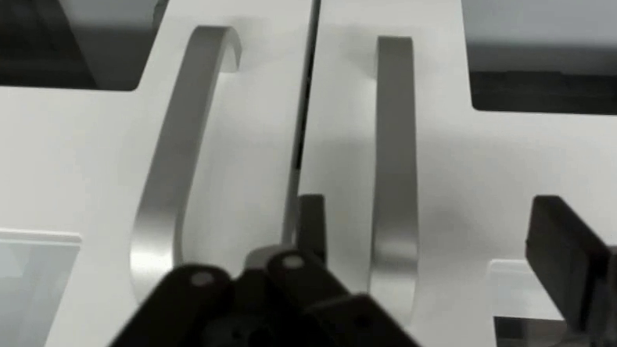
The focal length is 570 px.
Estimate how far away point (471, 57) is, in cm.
46.4
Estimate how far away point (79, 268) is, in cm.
18.1
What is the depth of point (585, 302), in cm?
13.4
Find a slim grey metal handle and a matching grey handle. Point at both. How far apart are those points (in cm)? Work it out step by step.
Slim grey metal handle: at (396, 168), depth ≈ 17.5 cm
Matching grey handle: at (176, 160), depth ≈ 17.9 cm
Difference in the image plane ≈ 6.8 cm
Depth difference = 17.9 − 17.5 = 0.4 cm
Distance = √(difference in the image plane² + depth difference²) = √(6.8² + 0.4²) = 6.8 cm
